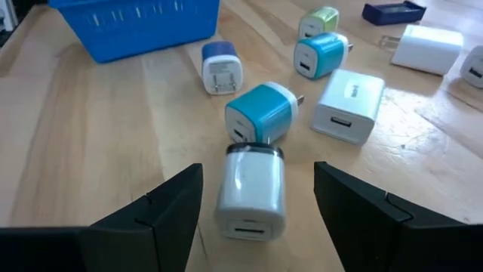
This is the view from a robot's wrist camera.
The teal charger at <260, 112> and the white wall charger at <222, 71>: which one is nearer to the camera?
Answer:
The teal charger.
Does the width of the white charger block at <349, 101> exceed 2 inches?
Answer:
No.
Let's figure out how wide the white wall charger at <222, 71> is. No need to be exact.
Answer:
About 1 inch.
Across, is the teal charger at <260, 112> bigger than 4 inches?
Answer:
No.
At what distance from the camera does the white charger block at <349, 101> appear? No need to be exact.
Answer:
About 6 inches.
